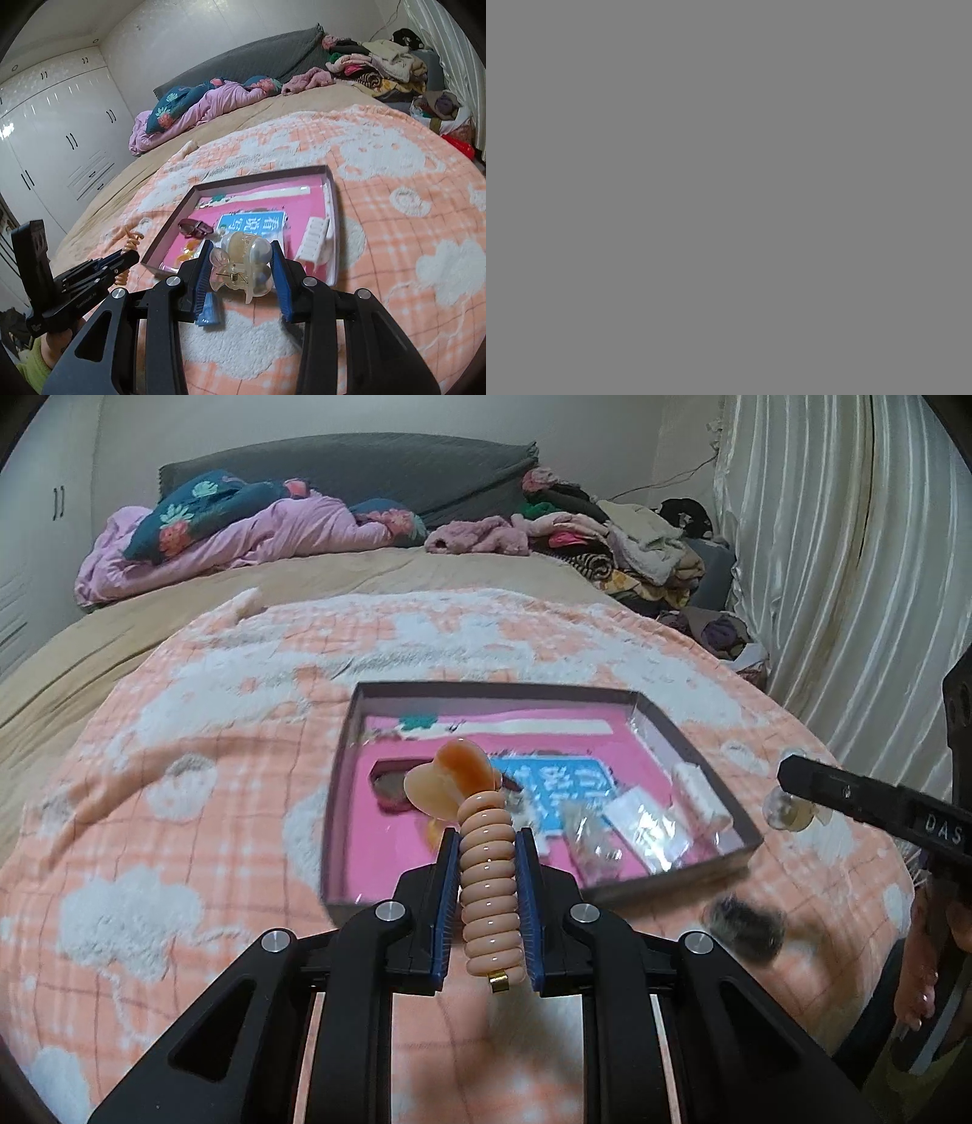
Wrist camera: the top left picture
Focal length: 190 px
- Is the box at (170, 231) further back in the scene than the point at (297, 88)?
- No
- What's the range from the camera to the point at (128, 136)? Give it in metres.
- The point at (128, 136) sits 2.346m from the camera.
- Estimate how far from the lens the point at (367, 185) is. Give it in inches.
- Seen from the camera, the point at (367, 185) lies at a depth of 10.6in.
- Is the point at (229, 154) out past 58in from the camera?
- No
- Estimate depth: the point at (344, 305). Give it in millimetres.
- Seen from the camera, the point at (344, 305) lies at a depth of 61mm.
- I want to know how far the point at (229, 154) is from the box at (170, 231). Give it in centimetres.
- In the real scene, the point at (229, 154) and the box at (170, 231) are separated by 35.1cm, point to point.
